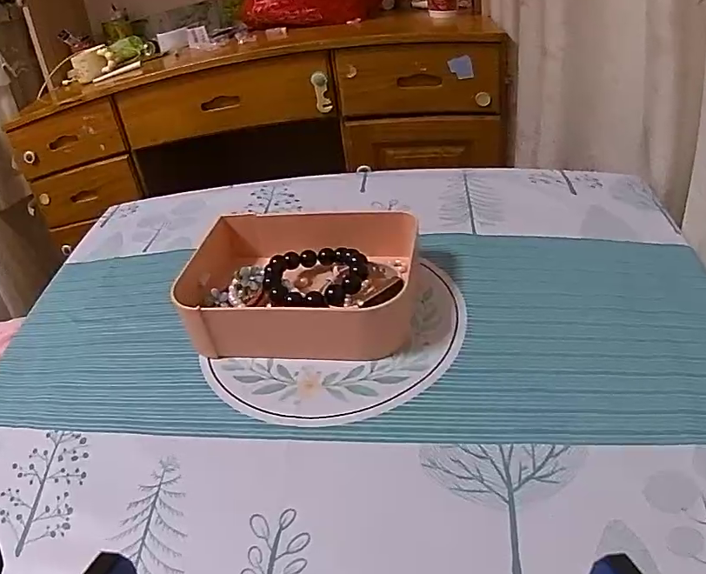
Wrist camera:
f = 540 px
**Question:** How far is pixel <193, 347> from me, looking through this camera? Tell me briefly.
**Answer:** Somewhere near 39.3cm.

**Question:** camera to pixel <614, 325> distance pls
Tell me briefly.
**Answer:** Somewhere near 36.4cm.

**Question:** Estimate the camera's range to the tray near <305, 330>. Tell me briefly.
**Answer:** Roughly 35.4cm.

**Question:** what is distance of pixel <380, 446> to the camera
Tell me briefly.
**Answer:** Roughly 30.6cm from the viewpoint.

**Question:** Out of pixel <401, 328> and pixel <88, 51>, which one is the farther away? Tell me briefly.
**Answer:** Pixel <88, 51> is the farther one.

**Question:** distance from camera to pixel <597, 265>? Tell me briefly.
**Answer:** Close to 42.5cm.

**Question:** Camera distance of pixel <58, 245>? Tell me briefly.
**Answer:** Somewhere near 131.5cm.

